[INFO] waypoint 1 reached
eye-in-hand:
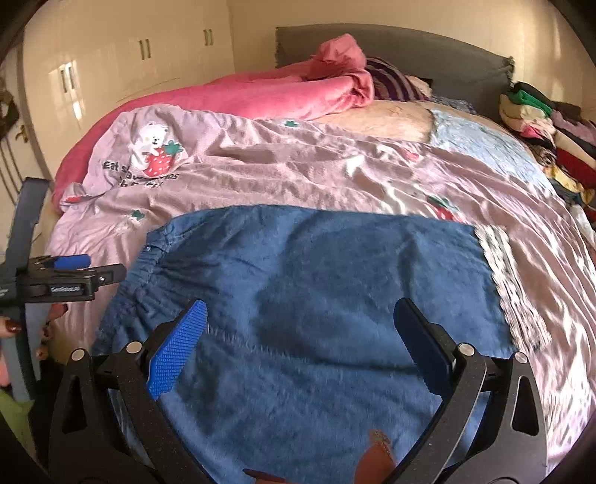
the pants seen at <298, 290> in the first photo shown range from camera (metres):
0.218
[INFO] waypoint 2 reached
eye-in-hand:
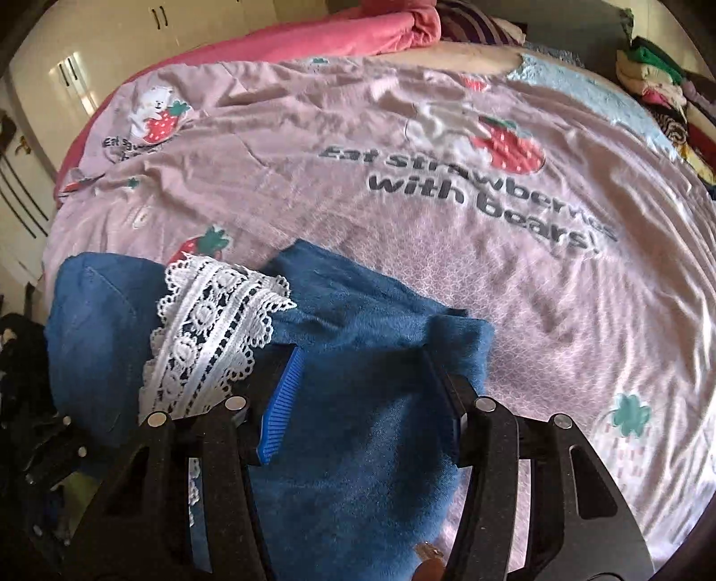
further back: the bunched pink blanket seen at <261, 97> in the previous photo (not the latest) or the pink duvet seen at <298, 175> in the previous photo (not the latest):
bunched pink blanket
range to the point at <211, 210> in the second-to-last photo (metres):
0.291
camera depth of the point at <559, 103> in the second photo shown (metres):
0.282
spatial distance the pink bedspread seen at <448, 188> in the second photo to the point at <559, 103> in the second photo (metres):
0.364
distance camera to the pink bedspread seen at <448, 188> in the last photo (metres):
0.181
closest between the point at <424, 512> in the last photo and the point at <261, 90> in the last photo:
point at <424, 512> in the last photo
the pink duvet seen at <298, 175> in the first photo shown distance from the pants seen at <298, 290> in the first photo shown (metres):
0.216
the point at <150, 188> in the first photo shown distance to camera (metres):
0.395
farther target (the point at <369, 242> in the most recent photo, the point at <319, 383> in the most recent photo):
point at <369, 242> in the most recent photo
